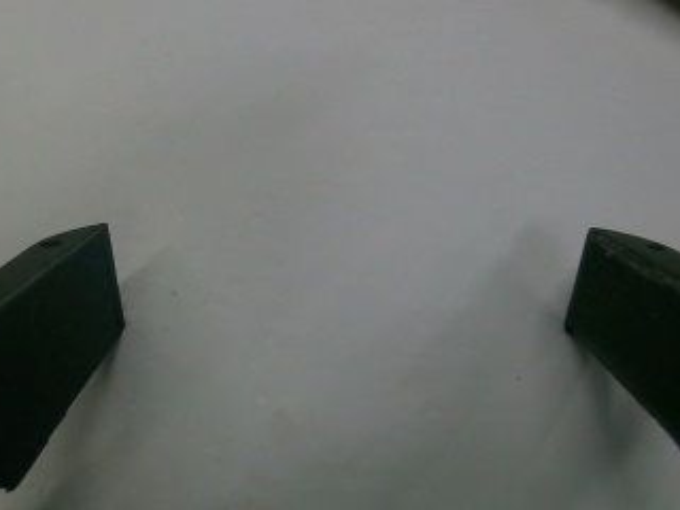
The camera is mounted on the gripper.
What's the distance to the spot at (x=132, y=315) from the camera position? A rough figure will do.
That's 9 cm.
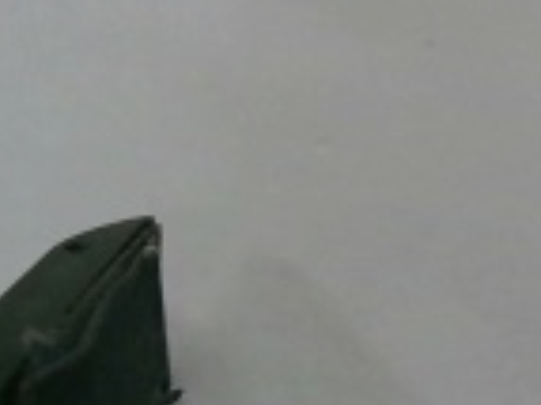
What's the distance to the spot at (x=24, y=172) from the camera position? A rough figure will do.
That's 13 cm.
